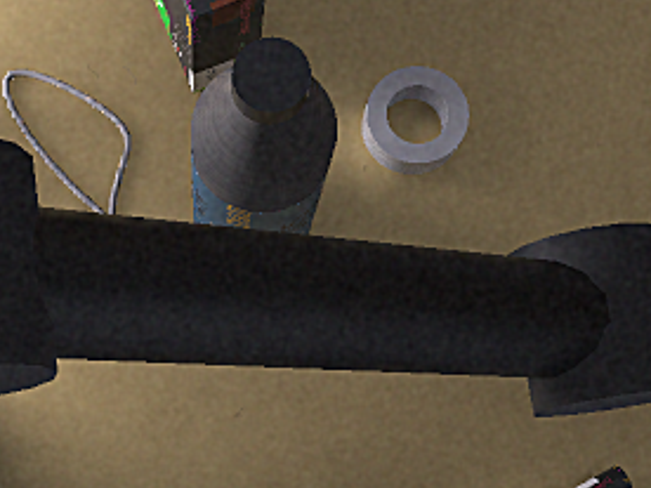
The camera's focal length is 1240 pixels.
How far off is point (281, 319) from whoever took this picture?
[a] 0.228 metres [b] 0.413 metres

b

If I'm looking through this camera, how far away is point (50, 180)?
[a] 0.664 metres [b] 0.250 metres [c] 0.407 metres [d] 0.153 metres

a

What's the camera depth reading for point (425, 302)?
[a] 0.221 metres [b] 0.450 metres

b

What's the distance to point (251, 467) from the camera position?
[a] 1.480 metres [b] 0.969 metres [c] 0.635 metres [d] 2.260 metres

c

